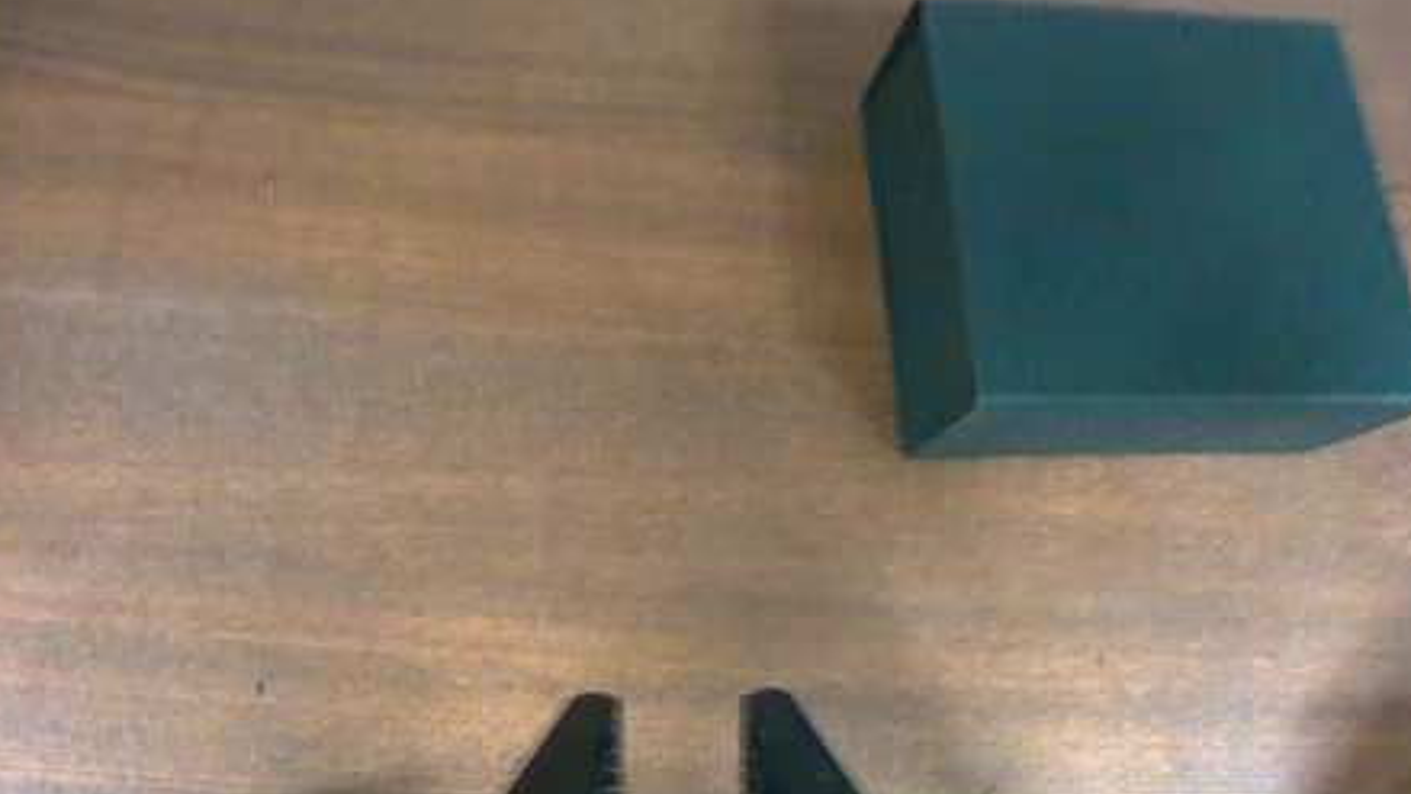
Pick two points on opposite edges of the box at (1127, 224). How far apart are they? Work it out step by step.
True size ≈ 21.6 cm
Endpoints: (880, 227), (1391, 221)
Apparent size = sqrt((1391 - 880)^2 + (227 - 221)^2) = 511 px
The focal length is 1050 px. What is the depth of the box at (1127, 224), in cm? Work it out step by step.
Distance = focal length * true size / apparent size = 1050 * 21.6 / 511 = 44.4 cm
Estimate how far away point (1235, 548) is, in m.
0.48
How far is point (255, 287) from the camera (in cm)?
44.2
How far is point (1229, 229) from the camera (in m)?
0.43
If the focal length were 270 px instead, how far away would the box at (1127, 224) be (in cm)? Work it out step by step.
Distance = focal length * true size / apparent size = 270 * 21.6 / 511 = 11.4 cm
